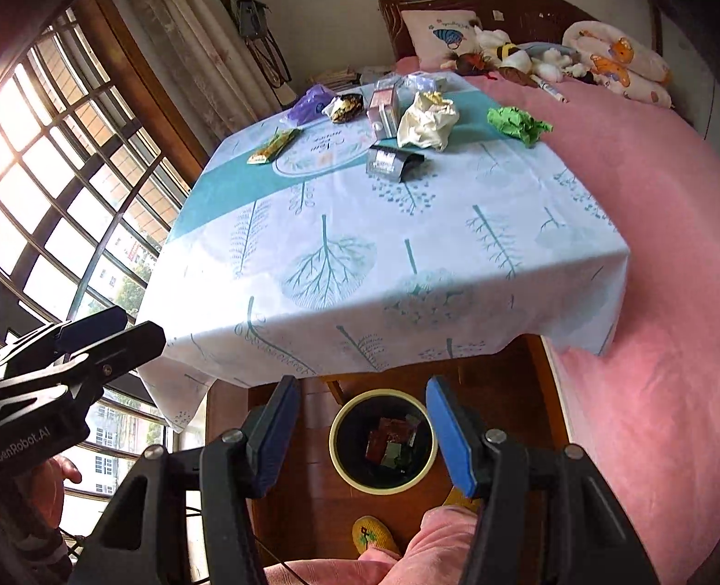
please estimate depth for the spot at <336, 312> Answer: ~9.8 inches
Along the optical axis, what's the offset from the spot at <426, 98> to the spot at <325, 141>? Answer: ~5.2 inches
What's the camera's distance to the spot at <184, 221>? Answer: ~17.7 inches
